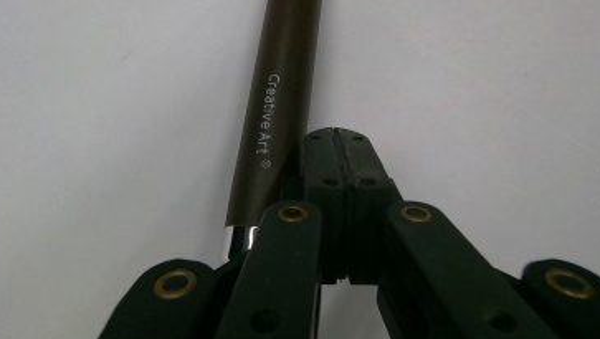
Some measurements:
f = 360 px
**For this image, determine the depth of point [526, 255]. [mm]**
110 mm.

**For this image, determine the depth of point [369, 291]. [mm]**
106 mm.

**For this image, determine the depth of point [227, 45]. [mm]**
128 mm.

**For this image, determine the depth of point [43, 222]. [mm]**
108 mm.

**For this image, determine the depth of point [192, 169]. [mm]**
114 mm.

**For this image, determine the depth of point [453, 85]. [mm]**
126 mm.

